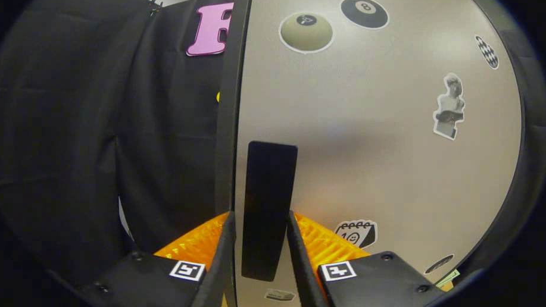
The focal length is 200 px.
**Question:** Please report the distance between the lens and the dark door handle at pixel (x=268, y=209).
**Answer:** Around 15.6 cm

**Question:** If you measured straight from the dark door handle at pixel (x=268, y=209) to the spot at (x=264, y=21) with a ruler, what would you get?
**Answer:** Around 19.4 cm

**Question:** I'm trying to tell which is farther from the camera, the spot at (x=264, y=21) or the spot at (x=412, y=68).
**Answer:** The spot at (x=264, y=21)

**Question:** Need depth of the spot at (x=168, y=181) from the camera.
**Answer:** Around 57.2 cm

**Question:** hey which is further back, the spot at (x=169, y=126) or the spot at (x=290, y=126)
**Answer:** The spot at (x=169, y=126)

